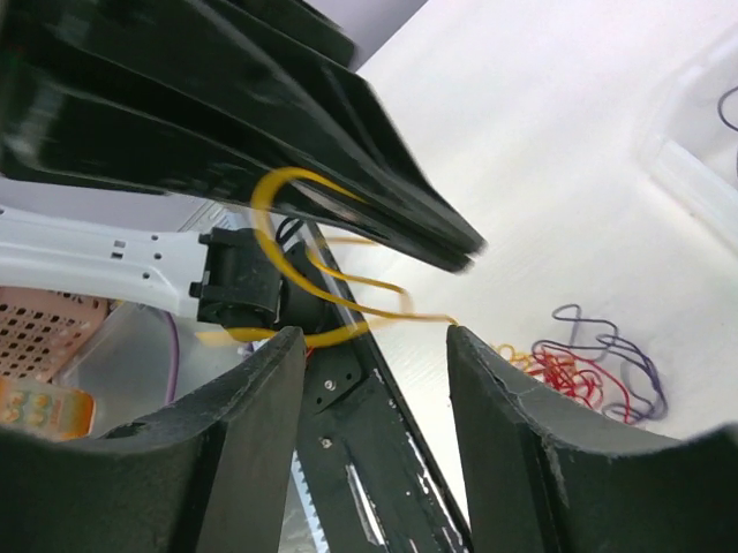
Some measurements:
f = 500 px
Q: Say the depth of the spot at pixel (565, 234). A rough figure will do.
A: 41 cm.
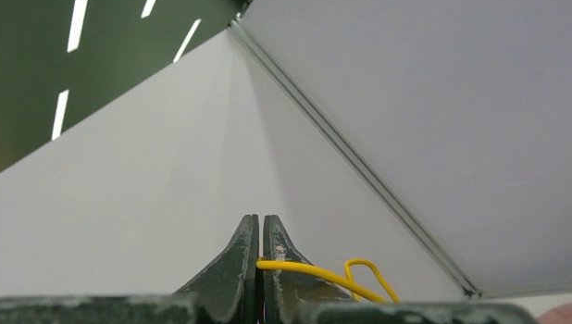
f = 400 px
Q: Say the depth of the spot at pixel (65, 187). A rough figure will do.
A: 68 cm.
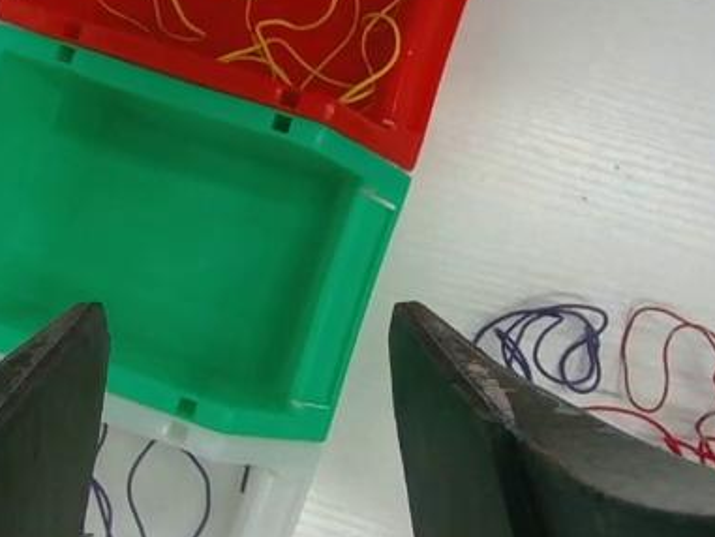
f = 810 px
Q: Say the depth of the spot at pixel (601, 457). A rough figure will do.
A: 8 cm.
